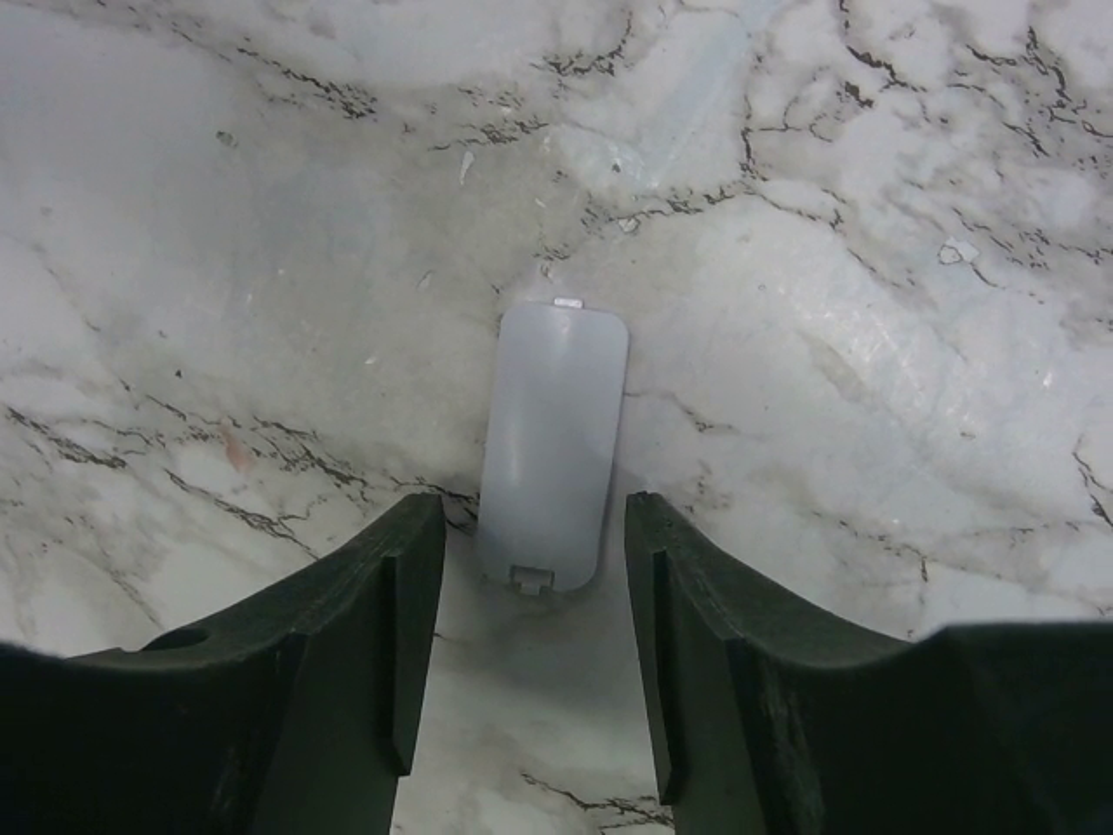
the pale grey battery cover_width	3 cm
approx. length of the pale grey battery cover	7 cm
